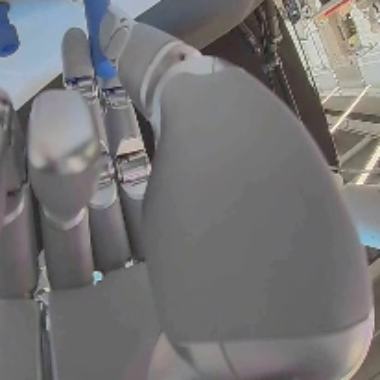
the spot at (200, 24) distance from viewpoint (m): 0.379
estimated 3D distance, the spot at (166, 20) to the spot at (200, 24) (m): 0.130
Euclidean distance the spot at (52, 22) to the spot at (205, 11) (m): 0.264
camera range to the spot at (166, 20) (m): 0.272
straight-line distance the spot at (70, 4) to the spot at (51, 48) (m): 0.050
measured depth of the spot at (205, 11) (m): 0.330
